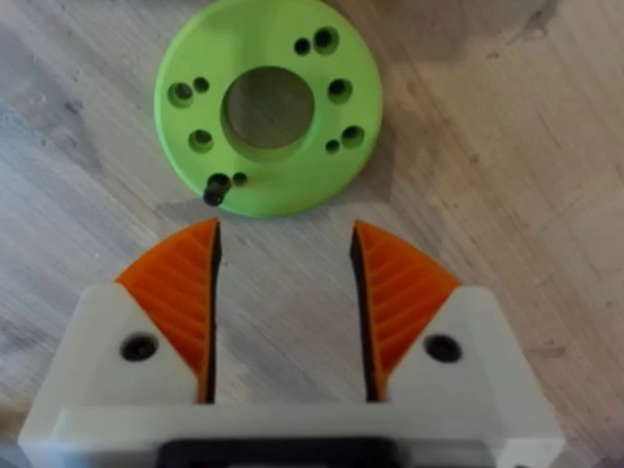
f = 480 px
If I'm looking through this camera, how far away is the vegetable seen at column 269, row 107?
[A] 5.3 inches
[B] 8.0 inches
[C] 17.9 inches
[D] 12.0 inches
B
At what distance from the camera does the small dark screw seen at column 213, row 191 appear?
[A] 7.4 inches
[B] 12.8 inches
A
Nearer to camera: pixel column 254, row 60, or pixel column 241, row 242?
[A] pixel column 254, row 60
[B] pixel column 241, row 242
A
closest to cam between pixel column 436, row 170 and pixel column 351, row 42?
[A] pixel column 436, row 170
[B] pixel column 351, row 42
B
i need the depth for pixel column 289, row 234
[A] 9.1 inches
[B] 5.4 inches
A
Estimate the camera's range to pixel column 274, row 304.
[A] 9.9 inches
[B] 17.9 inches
A
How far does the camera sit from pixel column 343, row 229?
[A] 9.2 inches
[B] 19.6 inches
A
